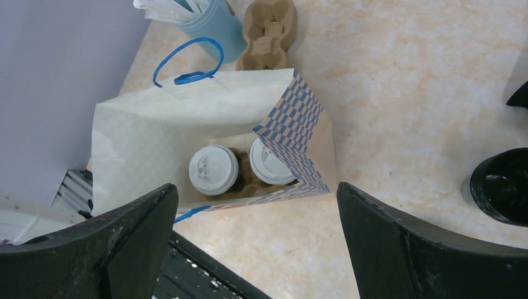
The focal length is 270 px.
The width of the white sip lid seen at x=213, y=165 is 8.8 cm.
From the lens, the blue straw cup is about 52.6 cm away.
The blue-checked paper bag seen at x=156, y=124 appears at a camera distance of 45.7 cm.
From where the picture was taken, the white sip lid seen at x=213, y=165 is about 47.2 cm away.
